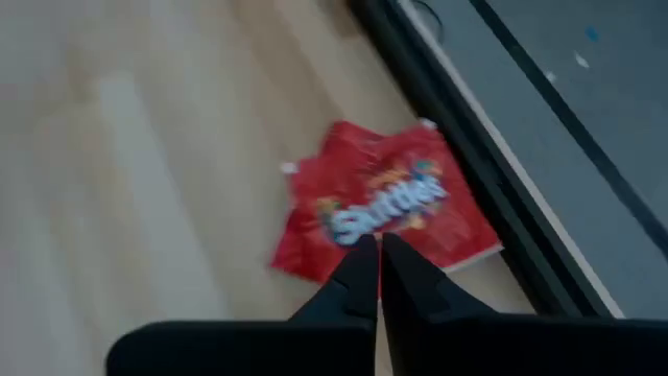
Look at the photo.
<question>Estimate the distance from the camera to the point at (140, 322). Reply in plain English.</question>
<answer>The point at (140, 322) has a depth from the camera of 146 millimeters.</answer>
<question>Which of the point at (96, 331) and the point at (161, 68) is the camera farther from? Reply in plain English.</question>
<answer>Between the point at (96, 331) and the point at (161, 68), the more distant from the lens is the point at (161, 68).</answer>
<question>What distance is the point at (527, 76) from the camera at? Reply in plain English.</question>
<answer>Seen from the camera, the point at (527, 76) lies at a depth of 1310 millimeters.</answer>
